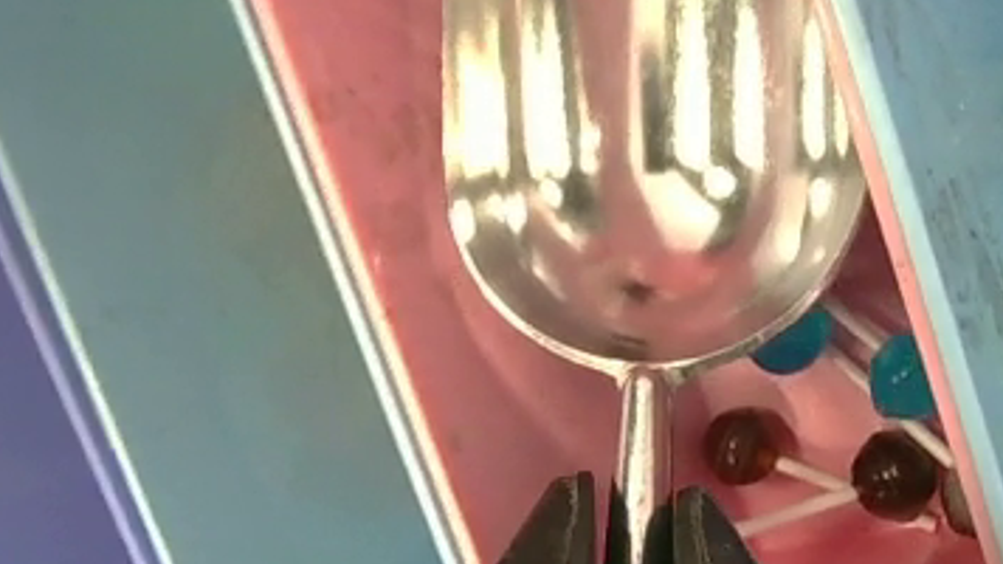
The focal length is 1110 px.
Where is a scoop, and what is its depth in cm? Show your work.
Position in the image: (657, 190)
Opposite edges: (505, 315), (849, 241)
Size in the image = sqrt((849 - 505)^2 + (315 - 241)^2) = 352 px
Physical size: about 4.5 cm
Depth = focal length * physical size / size in the image = 1110 * 4.5 / 352 = 14.2 cm
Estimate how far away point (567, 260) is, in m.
0.14
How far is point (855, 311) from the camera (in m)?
0.18
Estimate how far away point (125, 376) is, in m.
0.20
